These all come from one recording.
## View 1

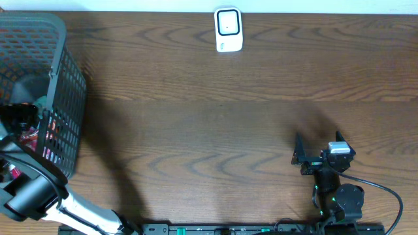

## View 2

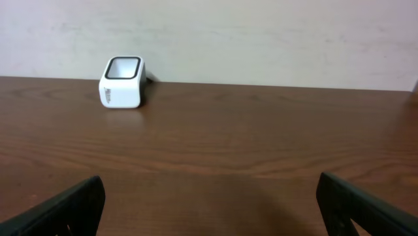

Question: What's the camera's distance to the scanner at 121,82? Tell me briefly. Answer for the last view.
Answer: Estimated at 0.453 meters.

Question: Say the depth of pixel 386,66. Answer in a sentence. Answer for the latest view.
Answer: I'd say 0.569 meters.

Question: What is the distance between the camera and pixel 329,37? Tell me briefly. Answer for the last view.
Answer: Estimated at 0.538 meters.

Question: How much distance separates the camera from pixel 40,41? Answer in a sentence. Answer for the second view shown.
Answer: It's about 0.574 meters away.

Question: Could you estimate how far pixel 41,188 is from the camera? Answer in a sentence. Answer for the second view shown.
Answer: Pixel 41,188 sits about 0.290 meters away.

